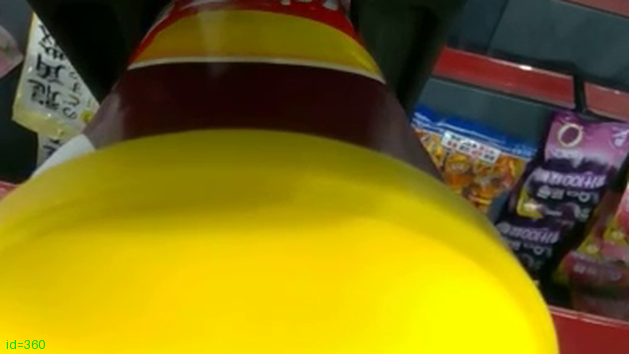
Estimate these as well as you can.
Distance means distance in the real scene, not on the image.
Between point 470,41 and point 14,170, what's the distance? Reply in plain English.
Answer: They're about 79.2 centimetres apart.
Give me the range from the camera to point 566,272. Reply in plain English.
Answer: The camera is 79.8 centimetres from point 566,272.
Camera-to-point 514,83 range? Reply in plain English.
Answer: It's about 67.1 centimetres away.
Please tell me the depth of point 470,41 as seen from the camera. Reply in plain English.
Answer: It's about 102.3 centimetres away.
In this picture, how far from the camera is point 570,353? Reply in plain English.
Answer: About 32.9 centimetres.
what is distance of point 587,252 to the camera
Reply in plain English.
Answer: Maybe 76.8 centimetres.
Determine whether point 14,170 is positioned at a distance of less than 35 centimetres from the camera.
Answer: no
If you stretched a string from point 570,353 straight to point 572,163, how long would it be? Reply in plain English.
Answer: Estimated: 42.5 centimetres.
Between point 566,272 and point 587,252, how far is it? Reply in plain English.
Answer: Looks like 4.8 centimetres.
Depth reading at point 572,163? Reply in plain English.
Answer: Maybe 69.7 centimetres.
